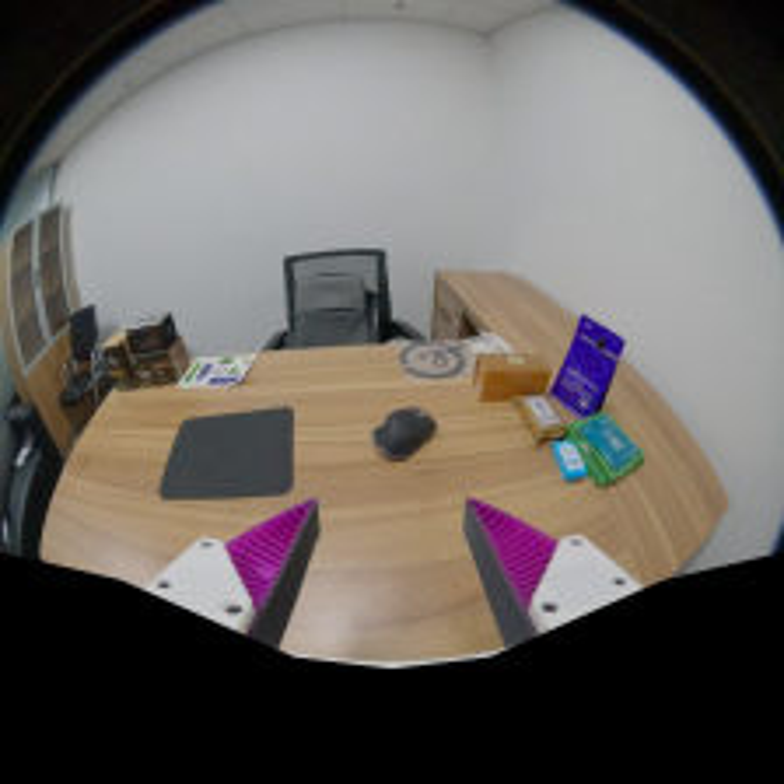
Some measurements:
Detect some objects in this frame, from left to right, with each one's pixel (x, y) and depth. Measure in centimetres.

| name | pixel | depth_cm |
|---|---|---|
| black mouse pad | [243, 453] | 48.2 |
| black mesh office chair | [341, 295] | 108.7 |
| black computer mouse | [404, 432] | 48.5 |
| wooden cabinet | [449, 316] | 127.4 |
| orange cardboard box | [498, 376] | 57.4 |
| small blue packet | [565, 453] | 46.4 |
| purple package | [582, 383] | 55.3 |
| small blue packet | [603, 435] | 47.2 |
| green packet | [610, 456] | 43.6 |

